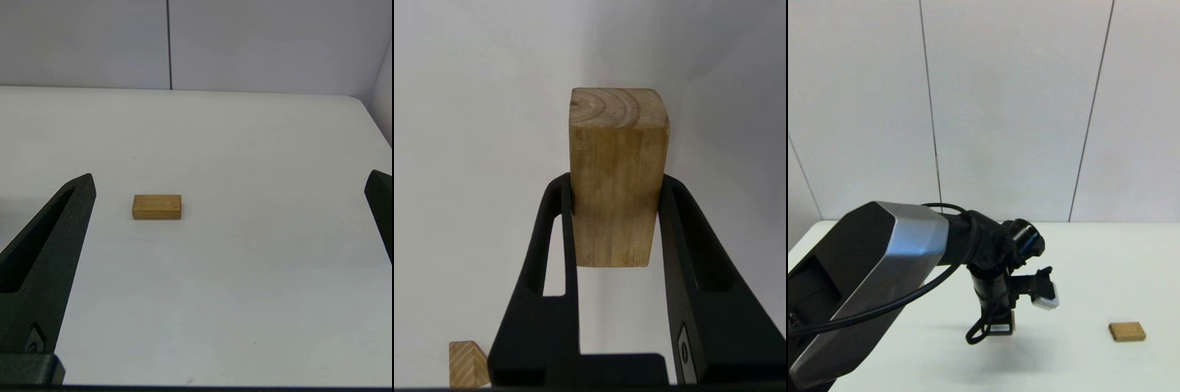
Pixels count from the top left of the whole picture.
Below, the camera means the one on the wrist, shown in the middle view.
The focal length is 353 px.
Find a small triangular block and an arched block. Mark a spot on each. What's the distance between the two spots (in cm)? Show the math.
Small triangular block: at (468, 363), depth ≈ 27.5 cm
Arched block: at (616, 141), depth ≈ 10.2 cm
Offset in the image plane ≈ 17.9 cm
Depth offset = 27.5 - 10.2 = 17.3 cm
Total distance = sqrt(offset in the image plane^2 + depth offset^2) = sqrt(17.9^2 + 17.3^2) = 24.9 cm
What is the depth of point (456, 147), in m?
0.179
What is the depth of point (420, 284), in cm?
25.1
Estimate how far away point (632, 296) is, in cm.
21.4
